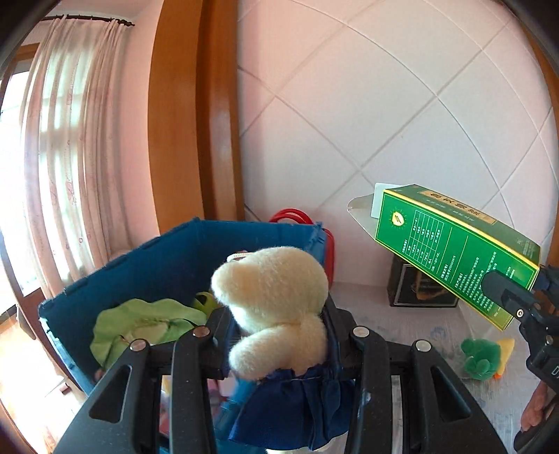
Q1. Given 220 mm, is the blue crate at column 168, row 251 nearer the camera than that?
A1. no

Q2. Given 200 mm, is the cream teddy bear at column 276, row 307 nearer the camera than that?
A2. yes

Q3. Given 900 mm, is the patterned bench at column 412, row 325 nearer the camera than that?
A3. yes

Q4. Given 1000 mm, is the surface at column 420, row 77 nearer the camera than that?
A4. yes

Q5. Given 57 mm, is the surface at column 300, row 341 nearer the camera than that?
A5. no

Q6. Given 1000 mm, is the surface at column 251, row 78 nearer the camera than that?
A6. yes

